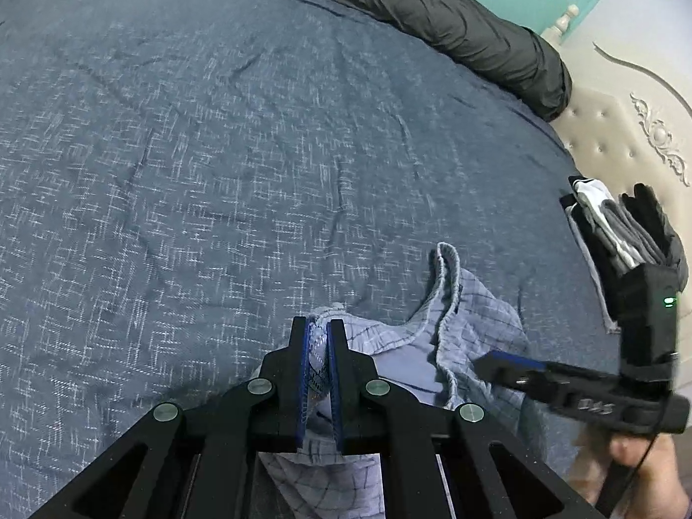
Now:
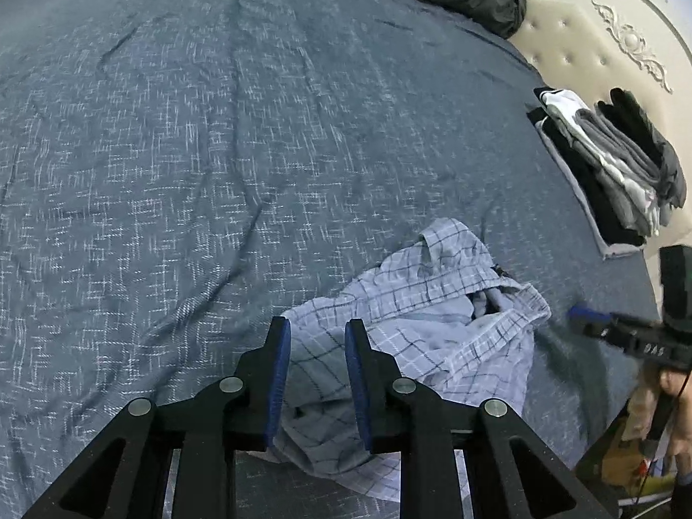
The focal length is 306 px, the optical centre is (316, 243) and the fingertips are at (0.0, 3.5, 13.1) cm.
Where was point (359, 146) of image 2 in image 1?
[444, 214]
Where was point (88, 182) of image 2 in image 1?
[234, 191]
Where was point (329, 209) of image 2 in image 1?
[423, 261]
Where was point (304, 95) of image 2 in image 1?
[405, 161]
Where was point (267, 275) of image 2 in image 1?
[380, 305]
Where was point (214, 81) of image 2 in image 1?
[338, 130]
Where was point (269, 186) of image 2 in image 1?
[383, 234]
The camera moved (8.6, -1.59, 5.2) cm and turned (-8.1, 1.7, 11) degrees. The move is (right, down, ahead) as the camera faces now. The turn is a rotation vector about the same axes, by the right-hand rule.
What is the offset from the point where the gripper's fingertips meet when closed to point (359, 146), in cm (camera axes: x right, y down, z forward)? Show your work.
Same point in image 1: (444, 214)
Lens distortion: too large to triangulate
Estimated depth ≈ 28.4 cm
Right of the camera ≈ 4.2 cm
Down from the camera ≈ -9.4 cm
Offset = (right, down, depth) - fingertips = (4.2, -9.4, 28.4) - (0.0, 3.5, 13.1) = (4.2, -12.9, 15.3) cm
Would the fingertips close on that exact spot? no
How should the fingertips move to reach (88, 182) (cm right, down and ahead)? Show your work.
Same point in image 1: (234, 191)
Lens distortion: too large to triangulate
Estimated depth ≈ 17.9 cm
Right of the camera ≈ -17.0 cm
Down from the camera ≈ -4.5 cm
Offset = (right, down, depth) - fingertips = (-17.0, -4.5, 17.9) - (0.0, 3.5, 13.1) = (-17.0, -8.0, 4.8) cm
Would the fingertips close on that exact spot? no
